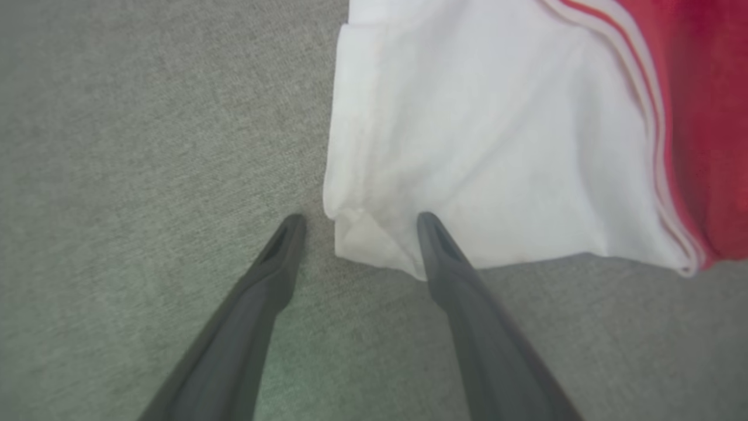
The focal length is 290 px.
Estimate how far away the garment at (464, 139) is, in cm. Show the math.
Physical size ~ 12.6 cm
Edge pixels: (329, 139), (671, 139)
Size in the image = 671 - 329 = 342 px
Depth = focal length * physical size / size in the image = 290 * 12.6 / 342 = 10.7 cm
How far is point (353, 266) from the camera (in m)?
0.100
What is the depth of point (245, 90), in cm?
11.0
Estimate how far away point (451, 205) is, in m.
0.102
